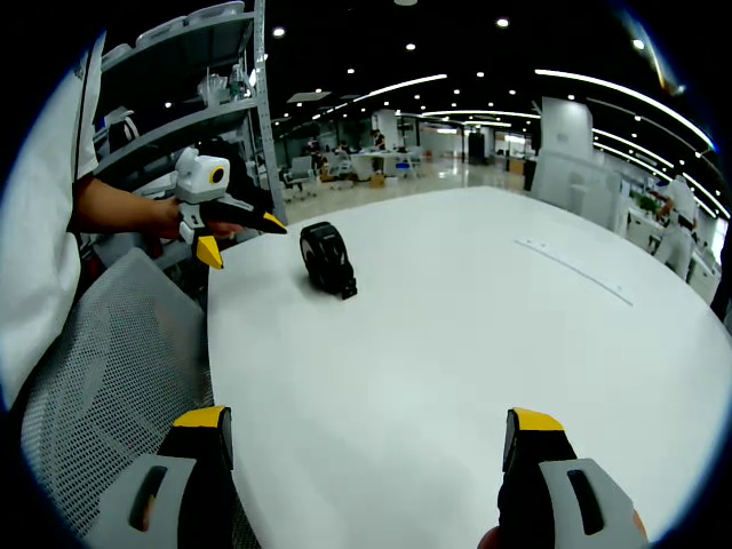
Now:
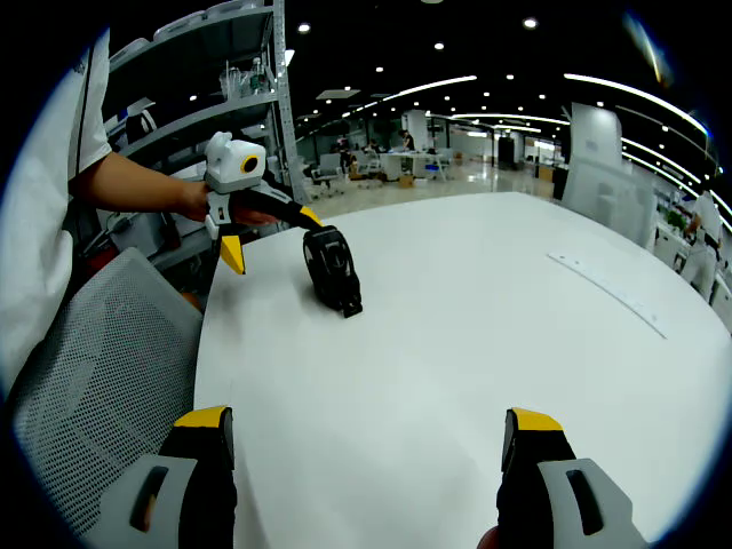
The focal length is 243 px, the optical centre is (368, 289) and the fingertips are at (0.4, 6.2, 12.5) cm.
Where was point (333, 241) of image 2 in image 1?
[329, 234]
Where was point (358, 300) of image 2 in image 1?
[353, 283]
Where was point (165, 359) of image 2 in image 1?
[173, 354]
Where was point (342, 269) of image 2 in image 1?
[338, 258]
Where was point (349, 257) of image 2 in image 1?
[343, 248]
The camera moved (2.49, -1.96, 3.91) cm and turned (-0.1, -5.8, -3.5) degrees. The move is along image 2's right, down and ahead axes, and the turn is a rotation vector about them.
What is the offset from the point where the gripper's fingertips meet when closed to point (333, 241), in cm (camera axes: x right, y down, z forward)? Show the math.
In image 1: (329, 234)
Lens distortion: small
Corrected for the turn = (329, 234) rotated by (0.1, 5.8, 3.5) degrees = (357, 233)
Disparity in x = 357 - 333 = 24 px
Pixels from centre = 357 - 368 = -11 px
Depth = (focal length * move right - pixels from centre * move ahead) / disparity = (243 * 2.49 - (-11) * 3.91) / 24 = (605.07 - (-43.01)) / 24 = 648.08 / 24 = 27.0 cm
Right of the camera = (x - centre x) * depth / focal length = (333 - 368) * 27.0 / 243 = -3.9 cm
Down from the camera = (y - centre y) * depth / focal length = (241 - 289) * 27.0 / 243 = -5.3 cm
Offset = (right, down, depth) - fingertips = (-3.9, -5.3, 27.0) - (0.4, 6.2, 12.5) = (-4.3, -11.5, 14.5) cm
If I closed now, would that point be between the fingertips? no
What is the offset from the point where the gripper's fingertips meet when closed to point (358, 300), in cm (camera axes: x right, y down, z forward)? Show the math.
In image 1: (353, 283)
Lens distortion: small
Corrected for the turn = (353, 283) rotated by (0.1, 5.8, 3.5) degrees = (378, 282)
Disparity in x = 378 - 358 = 20 px
Pixels from centre = 378 - 368 = 10 px
Depth = (focal length * move right - pixels from centre * move ahead) / disparity = (243 * 2.49 - 10 * 3.91) / 20 = (605.07 - 39.1) / 20 = 565.97 / 20 = 28.3 cm
Right of the camera = (x - centre x) * depth / focal length = (358 - 368) * 28.3 / 243 = -1.2 cm
Down from the camera = (y - centre y) * depth / focal length = (300 - 289) * 28.3 / 243 = 1.3 cm
Offset = (right, down, depth) - fingertips = (-1.2, 1.3, 28.3) - (0.4, 6.2, 12.5) = (-1.6, -4.9, 15.8) cm
If I closed now, would that point be between the fingertips? no
